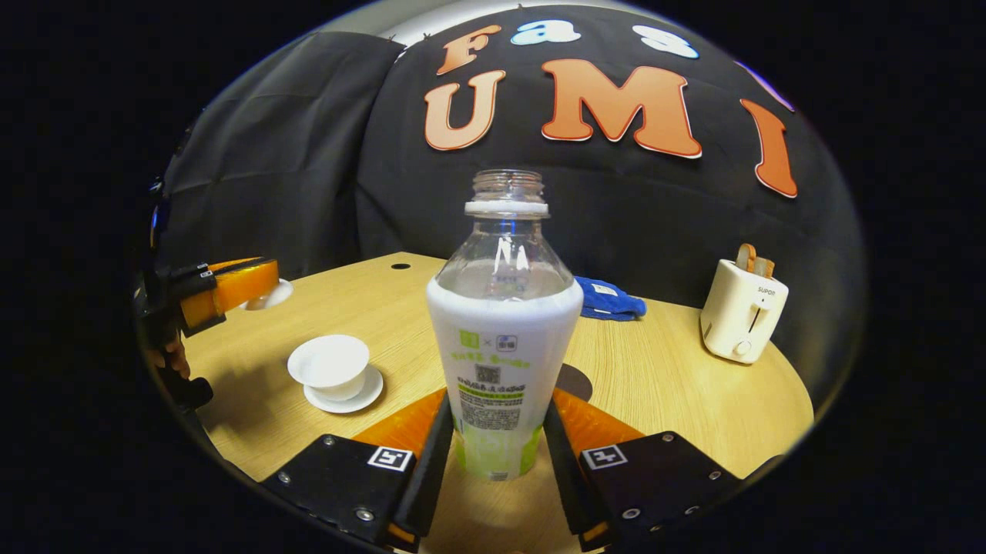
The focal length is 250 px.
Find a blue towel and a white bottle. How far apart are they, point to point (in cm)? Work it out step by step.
Blue towel: pixel (607, 305), depth ≈ 41.9 cm
White bottle: pixel (504, 291), depth ≈ 7.4 cm
Offset across the image ≈ 20.7 cm
Depth offset = 41.9 - 7.4 = 34.5 cm
Total distance = √(offset across the image² + depth offset²) = √(20.7² + 34.5²) = 40.2 cm
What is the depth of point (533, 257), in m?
0.082
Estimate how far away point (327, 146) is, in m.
0.589
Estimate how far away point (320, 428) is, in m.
0.159
